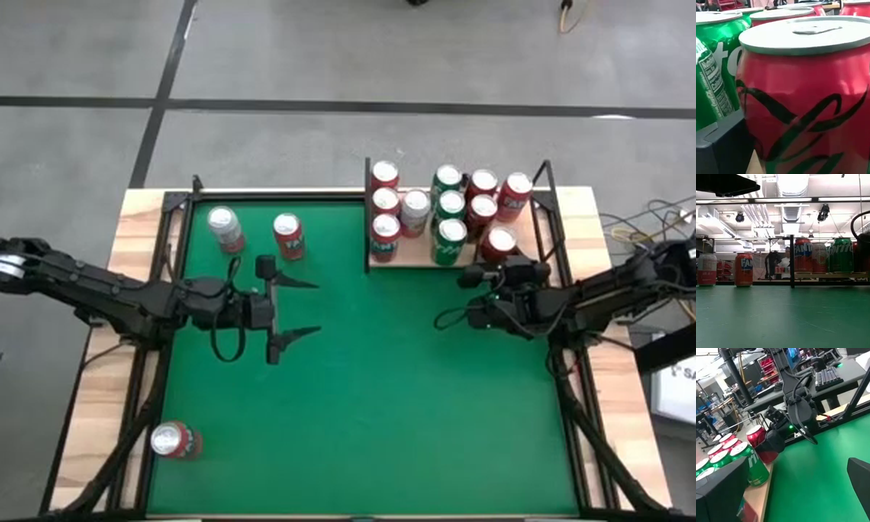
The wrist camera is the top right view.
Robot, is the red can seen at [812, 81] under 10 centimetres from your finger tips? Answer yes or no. Yes.
